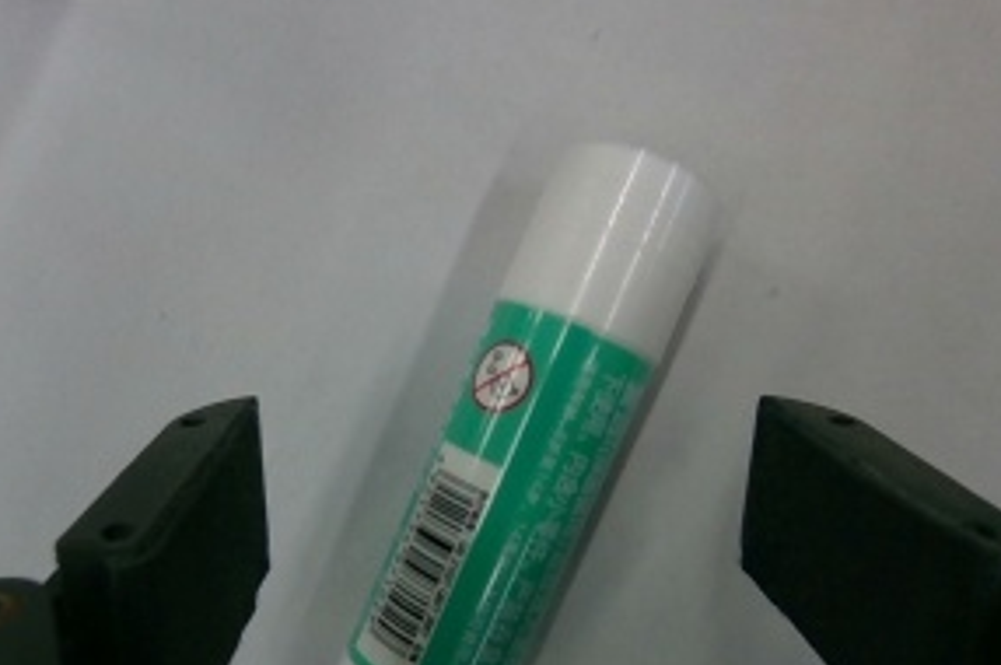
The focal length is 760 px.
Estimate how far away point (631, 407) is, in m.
0.108
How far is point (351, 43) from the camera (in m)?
0.132
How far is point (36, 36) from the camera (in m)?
0.137
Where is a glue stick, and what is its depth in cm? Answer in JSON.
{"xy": [600, 278], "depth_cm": 10.2}
